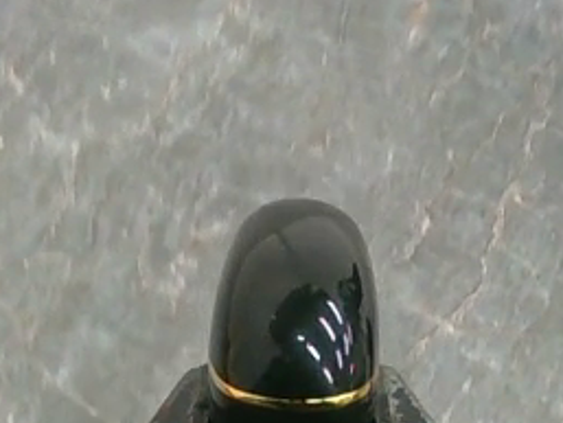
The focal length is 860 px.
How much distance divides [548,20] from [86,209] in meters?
0.354

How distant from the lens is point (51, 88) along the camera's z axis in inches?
16.96

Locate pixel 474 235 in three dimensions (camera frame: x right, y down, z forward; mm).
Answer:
(103, 13, 456)

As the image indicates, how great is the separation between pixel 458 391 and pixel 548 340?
0.212ft

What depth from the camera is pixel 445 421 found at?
386mm

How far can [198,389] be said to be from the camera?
0.435 ft

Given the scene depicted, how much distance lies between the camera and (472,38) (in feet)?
1.808

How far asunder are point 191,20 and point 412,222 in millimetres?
166

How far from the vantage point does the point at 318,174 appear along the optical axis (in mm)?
449

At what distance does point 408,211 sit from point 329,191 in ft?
0.143

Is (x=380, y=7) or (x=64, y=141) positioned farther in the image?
(x=380, y=7)

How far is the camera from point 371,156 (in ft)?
1.530

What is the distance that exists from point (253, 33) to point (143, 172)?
0.122 m

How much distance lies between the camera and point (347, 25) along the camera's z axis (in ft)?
1.717

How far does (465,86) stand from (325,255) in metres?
0.425

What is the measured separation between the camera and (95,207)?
399mm

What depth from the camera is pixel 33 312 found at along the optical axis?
0.361 meters

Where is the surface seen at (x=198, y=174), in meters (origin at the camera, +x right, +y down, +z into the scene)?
(-0.041, -0.018, 0.427)

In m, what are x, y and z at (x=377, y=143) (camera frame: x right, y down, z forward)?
(0.053, -0.037, 0.473)
